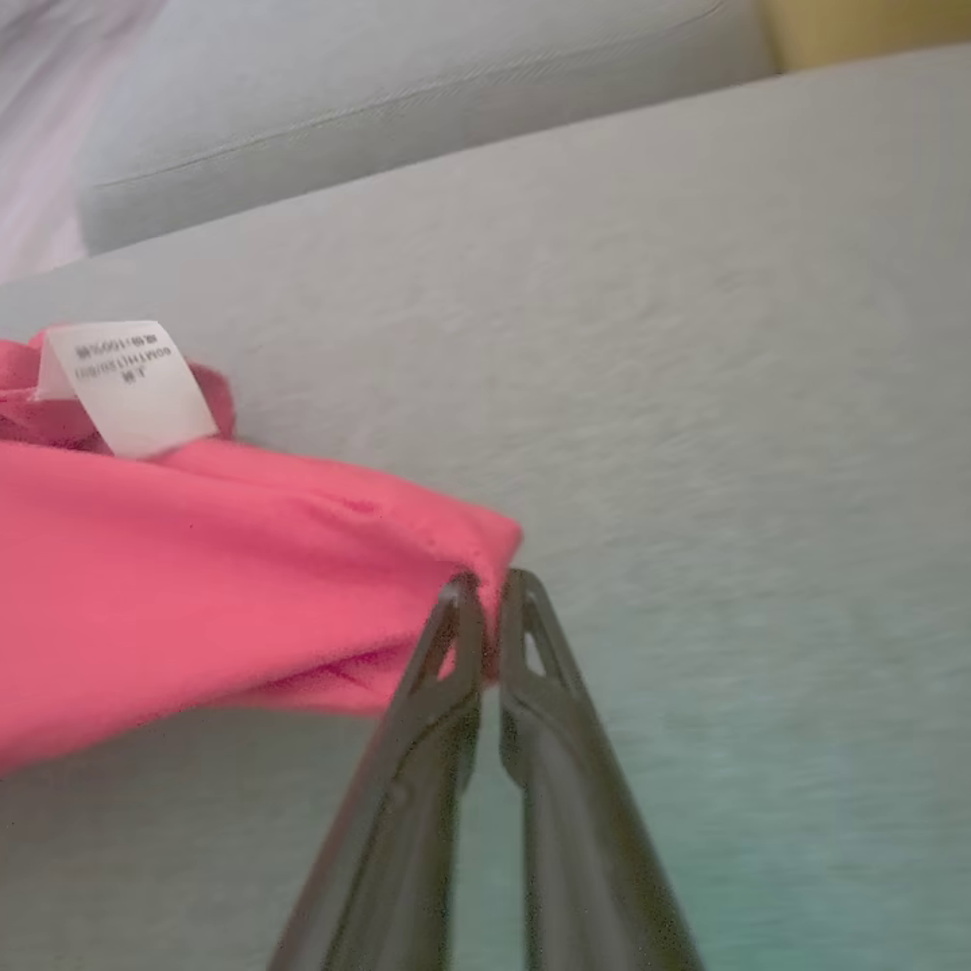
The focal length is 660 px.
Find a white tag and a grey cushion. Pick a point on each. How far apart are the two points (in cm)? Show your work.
White tag: pixel (112, 366), depth ≈ 18.5 cm
Grey cushion: pixel (862, 335), depth ≈ 19.6 cm
Offset across the image ≈ 21.7 cm
Depth offset = 19.6 − 18.5 = 1.1 cm
Straight-line distance = √(offset across the image² + depth offset²) = √(21.7² + 1.1²) = 21.7 cm
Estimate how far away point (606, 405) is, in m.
0.200
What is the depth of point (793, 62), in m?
0.463
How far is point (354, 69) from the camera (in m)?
0.471
